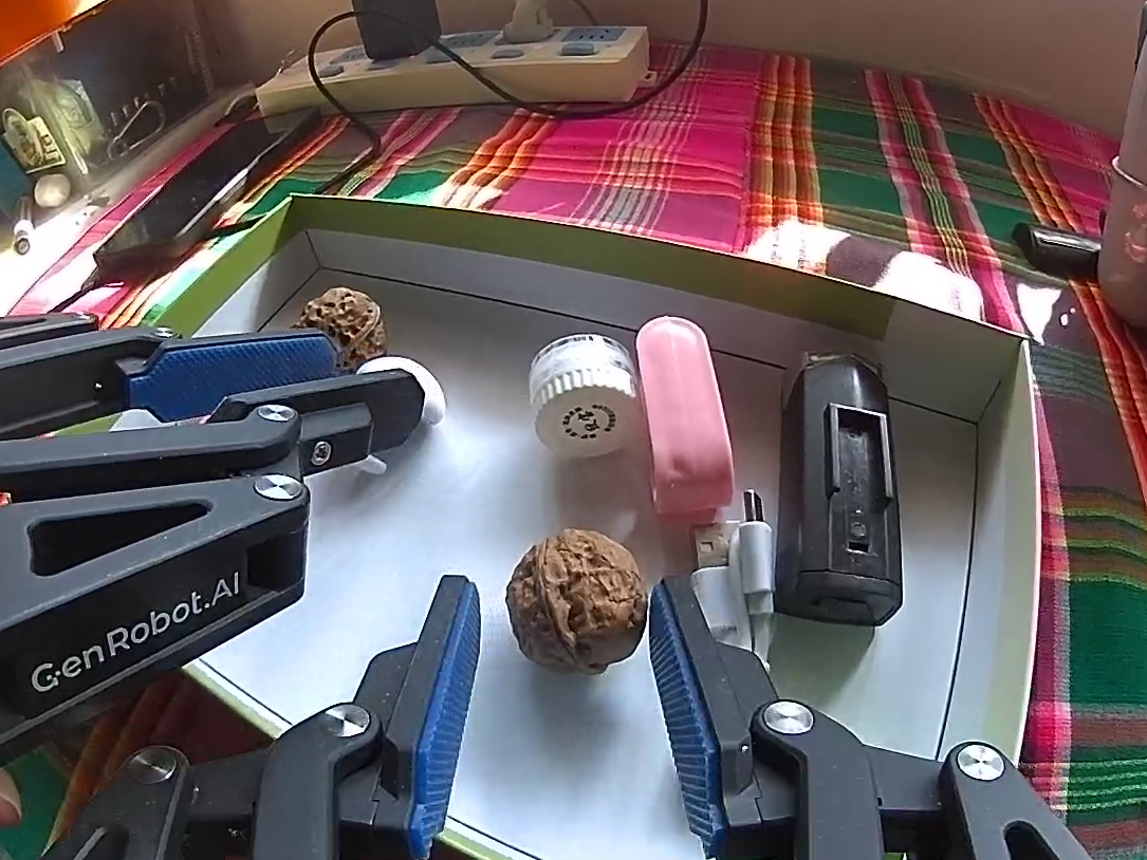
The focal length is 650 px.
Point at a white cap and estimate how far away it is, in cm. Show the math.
Position in the image: (583, 385)
Endpoints: (577, 335), (590, 456)
Size in the image = √((590 − 577)² + (456 − 335)²) = 122 px
Physical size ≈ 3.0 cm
Distance = focal length × physical size ÷ size in the image = 650 × 3.0 ÷ 122 = 16.0 cm
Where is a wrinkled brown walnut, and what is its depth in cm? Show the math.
Position in the image: (576, 590)
Endpoints: (572, 671), (580, 529)
Size in the image = √((580 − 572)² + (671 − 529)²) = 142 px
Physical size ≈ 2.8 cm
Distance = focal length × physical size ÷ size in the image = 650 × 2.8 ÷ 142 = 12.8 cm
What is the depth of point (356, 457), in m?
0.132
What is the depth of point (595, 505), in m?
0.159
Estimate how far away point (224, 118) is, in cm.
41.4
